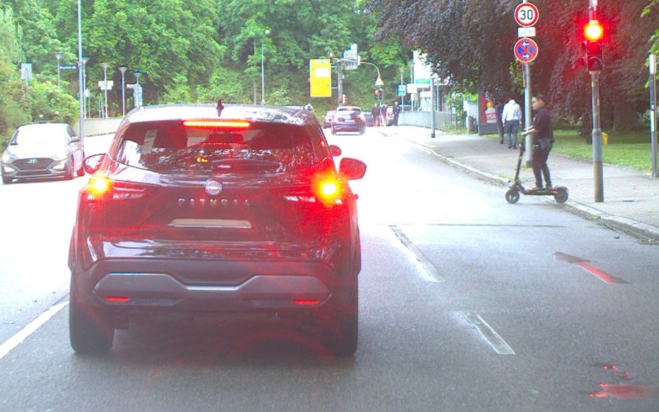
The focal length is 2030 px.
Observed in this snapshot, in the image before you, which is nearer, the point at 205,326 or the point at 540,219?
the point at 205,326

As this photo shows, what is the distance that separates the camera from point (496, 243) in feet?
83.0

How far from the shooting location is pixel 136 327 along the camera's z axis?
12614mm

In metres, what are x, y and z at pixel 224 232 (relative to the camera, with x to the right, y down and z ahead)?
(-0.62, 0.16, 12.11)

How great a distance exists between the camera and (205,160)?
12.1 meters

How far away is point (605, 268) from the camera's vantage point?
20.9 m

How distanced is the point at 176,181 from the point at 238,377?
3.99 ft

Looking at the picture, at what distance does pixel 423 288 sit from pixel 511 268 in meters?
2.63

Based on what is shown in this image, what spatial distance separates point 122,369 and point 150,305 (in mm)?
479

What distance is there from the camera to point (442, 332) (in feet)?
48.4

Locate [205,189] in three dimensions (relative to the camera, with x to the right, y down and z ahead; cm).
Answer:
(-74, -10, 1211)

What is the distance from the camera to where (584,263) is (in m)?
22.0

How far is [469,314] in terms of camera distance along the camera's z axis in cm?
1603

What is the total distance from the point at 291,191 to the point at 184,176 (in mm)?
653

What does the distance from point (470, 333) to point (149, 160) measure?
3.65m

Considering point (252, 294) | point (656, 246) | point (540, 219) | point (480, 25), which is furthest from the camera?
point (480, 25)

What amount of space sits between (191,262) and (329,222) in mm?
867

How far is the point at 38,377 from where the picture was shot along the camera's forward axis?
11.8 m

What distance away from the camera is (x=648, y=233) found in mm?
28389

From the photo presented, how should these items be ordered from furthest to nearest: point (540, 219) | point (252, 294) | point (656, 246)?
point (540, 219), point (656, 246), point (252, 294)

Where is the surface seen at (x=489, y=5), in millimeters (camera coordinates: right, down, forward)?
(4938, -6143, 62449)

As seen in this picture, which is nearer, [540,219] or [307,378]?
[307,378]
